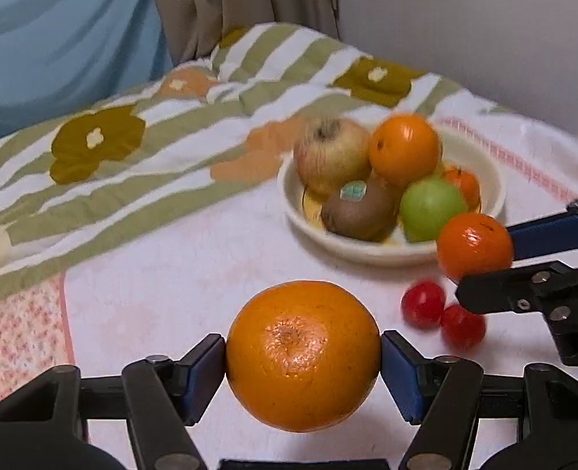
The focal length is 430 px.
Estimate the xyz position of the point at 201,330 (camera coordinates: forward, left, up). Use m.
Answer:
(0.304, 0.064, -0.070)

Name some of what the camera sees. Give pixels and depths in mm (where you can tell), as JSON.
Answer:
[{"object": "small mandarin", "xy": [463, 183], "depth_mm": 335}, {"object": "bowl", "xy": [300, 214]}, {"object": "apple", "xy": [332, 155], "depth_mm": 347}, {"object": "flowered striped quilt", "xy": [82, 168], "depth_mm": 863}, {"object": "kiwi", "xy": [360, 209], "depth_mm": 318}]

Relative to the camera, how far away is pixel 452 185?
30.7 centimetres

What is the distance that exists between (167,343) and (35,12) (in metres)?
1.37

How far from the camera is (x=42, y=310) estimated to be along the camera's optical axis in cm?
34.0

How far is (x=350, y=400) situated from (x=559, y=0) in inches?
39.54

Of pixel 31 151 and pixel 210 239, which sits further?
pixel 31 151

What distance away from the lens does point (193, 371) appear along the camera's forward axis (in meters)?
0.11

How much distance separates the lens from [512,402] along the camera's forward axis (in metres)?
0.09

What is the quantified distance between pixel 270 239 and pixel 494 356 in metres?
0.20

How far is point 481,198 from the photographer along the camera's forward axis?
351 millimetres

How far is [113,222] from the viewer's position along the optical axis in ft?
2.37

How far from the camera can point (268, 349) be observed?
0.440 feet

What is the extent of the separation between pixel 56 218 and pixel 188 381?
2.520 feet

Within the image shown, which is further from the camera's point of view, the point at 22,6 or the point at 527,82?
the point at 22,6

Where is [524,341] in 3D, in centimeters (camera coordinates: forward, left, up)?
(25.2, -16.0, -7.2)

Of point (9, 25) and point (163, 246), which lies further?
point (9, 25)

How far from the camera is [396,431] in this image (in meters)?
0.23
